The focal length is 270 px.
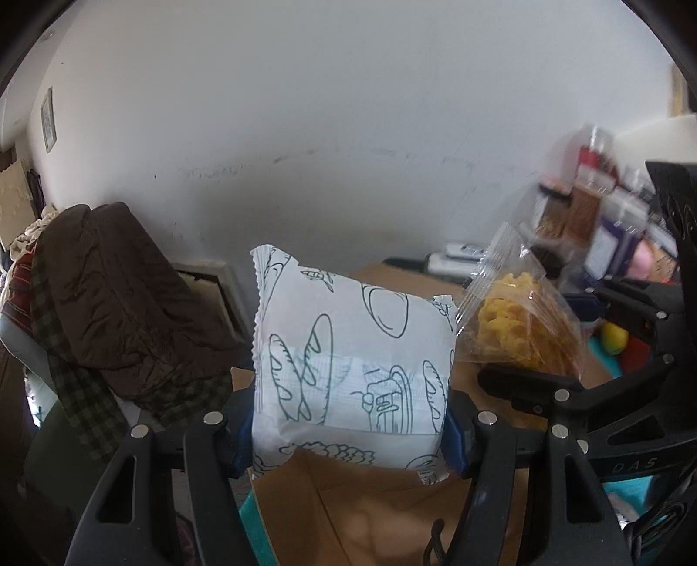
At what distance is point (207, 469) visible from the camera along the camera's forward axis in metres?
0.049

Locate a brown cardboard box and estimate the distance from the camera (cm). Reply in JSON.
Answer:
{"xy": [384, 514], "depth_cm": 17.4}

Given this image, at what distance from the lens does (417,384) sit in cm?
7.7

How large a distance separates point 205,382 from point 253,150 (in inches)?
21.55

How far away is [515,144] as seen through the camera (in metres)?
0.309

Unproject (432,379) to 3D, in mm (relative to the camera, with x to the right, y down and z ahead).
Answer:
(27, 27, 80)

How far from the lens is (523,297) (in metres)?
0.113

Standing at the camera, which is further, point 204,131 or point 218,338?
point 218,338

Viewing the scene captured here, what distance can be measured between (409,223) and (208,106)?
0.486 meters

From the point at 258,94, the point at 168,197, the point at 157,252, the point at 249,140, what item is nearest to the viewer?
the point at 258,94

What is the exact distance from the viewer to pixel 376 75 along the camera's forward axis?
0.310 m

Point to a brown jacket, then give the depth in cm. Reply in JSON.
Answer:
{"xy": [118, 301], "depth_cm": 41.7}

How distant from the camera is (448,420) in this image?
0.075m

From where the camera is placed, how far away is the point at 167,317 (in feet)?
1.834

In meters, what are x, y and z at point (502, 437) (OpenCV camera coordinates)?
(0.046, 0.042, 0.061)

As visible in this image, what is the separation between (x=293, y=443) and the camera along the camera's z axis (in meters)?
0.065

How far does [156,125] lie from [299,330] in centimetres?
75.1

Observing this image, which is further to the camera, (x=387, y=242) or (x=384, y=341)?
(x=387, y=242)

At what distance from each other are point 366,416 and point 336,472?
19.2 cm
